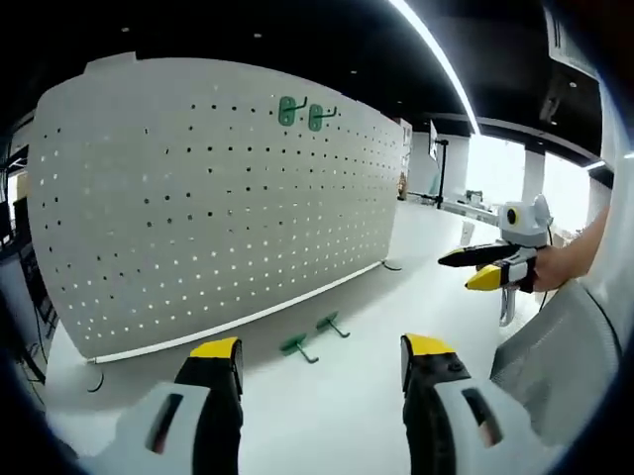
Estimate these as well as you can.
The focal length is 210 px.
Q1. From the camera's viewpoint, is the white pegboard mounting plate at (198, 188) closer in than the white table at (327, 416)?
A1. no

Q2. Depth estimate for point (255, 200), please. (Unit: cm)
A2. About 26.2 centimetres.

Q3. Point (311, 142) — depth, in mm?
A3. It's about 291 millimetres away.

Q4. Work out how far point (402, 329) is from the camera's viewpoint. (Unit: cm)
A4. 31.3 centimetres.

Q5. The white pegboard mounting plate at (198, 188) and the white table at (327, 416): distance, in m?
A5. About 0.293 metres.

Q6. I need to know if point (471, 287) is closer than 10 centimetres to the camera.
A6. no

